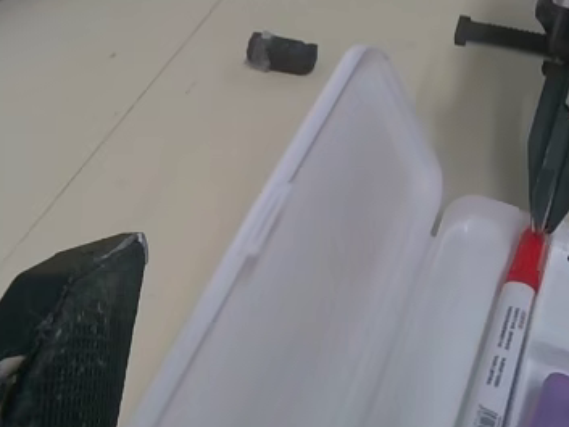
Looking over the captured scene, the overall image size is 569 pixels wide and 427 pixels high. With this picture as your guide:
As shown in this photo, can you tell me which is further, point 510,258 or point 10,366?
point 510,258

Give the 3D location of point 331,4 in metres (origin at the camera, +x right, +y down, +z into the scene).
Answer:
(0.031, -0.136, 0.409)

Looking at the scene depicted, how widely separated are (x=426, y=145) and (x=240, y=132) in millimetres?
108

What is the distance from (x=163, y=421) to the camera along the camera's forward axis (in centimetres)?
16.5

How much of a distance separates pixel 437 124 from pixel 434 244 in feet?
0.259

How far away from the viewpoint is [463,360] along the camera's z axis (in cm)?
25.7

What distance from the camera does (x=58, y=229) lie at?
31.5 centimetres

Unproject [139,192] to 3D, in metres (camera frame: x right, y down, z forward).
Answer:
(-0.073, -0.011, 0.326)

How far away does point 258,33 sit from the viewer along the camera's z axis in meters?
0.367

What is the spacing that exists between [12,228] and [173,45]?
0.149 m

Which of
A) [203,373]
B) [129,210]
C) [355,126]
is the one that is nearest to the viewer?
[203,373]

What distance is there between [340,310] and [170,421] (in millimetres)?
91

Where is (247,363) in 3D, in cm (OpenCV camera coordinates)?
(-1.1, 4.5, 19.3)

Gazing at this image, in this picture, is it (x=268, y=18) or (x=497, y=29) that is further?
(x=268, y=18)

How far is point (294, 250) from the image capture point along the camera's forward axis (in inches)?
8.29

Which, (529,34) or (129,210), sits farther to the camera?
(129,210)

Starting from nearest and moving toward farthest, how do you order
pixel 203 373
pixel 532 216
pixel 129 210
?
pixel 203 373
pixel 532 216
pixel 129 210

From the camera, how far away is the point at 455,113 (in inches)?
13.43

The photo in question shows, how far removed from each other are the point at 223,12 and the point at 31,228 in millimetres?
186

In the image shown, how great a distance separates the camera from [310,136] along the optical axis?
0.703ft

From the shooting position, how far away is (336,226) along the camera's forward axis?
23.3 cm

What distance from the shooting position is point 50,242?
0.311 metres

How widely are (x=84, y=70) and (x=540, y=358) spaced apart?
0.972 ft
